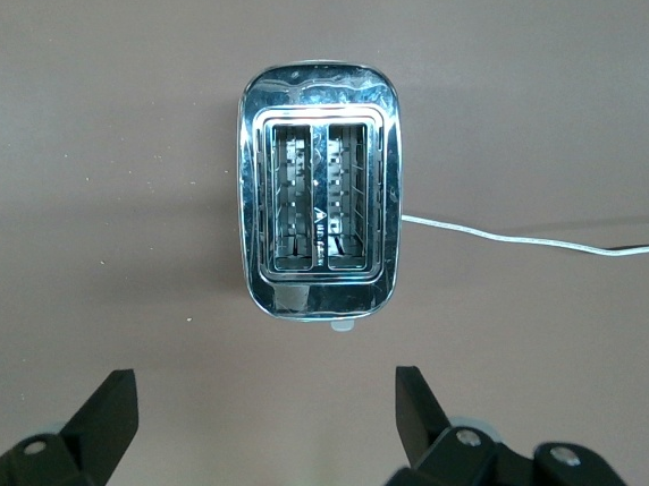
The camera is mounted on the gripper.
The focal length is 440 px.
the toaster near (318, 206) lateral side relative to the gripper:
right
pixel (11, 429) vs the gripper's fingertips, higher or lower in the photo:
lower
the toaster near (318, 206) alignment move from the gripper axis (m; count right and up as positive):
[0.035, 0.039]
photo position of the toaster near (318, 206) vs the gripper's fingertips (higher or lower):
higher
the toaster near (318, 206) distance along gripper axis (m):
0.256
